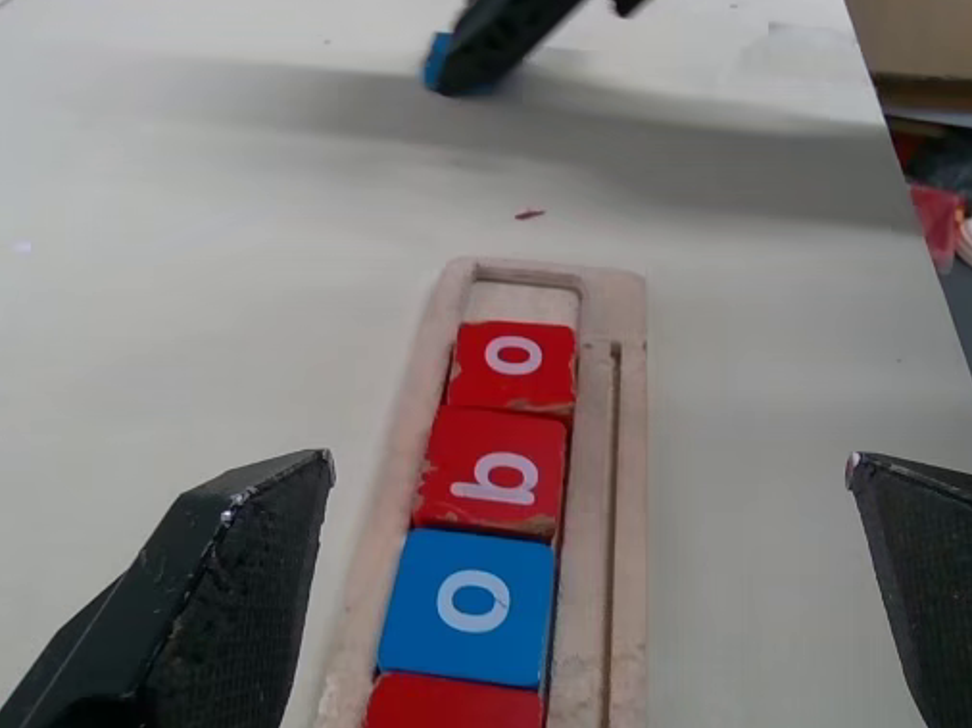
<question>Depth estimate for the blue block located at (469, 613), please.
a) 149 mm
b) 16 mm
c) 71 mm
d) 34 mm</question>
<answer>a</answer>
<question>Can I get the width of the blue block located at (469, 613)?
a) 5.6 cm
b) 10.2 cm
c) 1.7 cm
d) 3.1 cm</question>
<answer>d</answer>
